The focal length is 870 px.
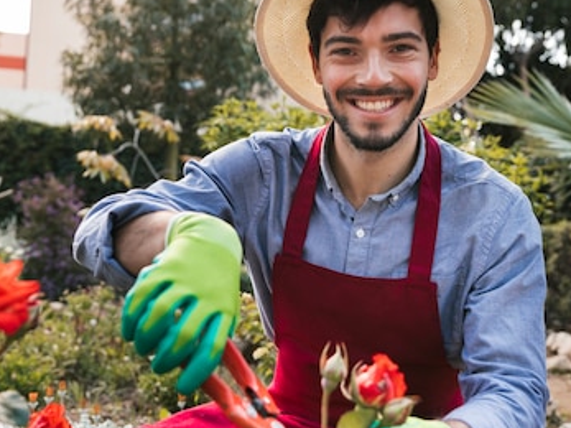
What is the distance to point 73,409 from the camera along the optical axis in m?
4.02

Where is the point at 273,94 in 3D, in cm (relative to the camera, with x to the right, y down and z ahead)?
(-16, -176, 1303)

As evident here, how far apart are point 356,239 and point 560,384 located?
424 cm

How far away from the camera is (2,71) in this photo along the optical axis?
2292 centimetres

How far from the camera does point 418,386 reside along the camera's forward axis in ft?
5.78

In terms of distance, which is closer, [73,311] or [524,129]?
[73,311]

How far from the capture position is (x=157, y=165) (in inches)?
476

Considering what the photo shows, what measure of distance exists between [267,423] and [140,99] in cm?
1169

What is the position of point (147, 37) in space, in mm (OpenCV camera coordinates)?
(-1908, -2453, 12389)

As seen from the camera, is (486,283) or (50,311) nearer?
(486,283)

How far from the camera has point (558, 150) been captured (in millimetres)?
6248

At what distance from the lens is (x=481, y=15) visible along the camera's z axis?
6.27 feet

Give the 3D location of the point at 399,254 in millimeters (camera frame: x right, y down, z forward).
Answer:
(231, 82, 1766)

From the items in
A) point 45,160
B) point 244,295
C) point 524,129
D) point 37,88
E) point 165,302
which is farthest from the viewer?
point 37,88

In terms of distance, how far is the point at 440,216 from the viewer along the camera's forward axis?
69.6 inches

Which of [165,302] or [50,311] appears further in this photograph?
[50,311]

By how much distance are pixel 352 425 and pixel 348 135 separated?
1.01m

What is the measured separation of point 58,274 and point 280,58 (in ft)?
20.3

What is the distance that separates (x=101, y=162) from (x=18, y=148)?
6329 millimetres

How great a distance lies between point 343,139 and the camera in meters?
1.87

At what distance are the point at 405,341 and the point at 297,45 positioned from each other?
2.61 ft

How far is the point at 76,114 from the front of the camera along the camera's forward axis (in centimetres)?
1278

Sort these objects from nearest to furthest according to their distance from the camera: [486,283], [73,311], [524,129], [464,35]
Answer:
[486,283] → [464,35] → [73,311] → [524,129]
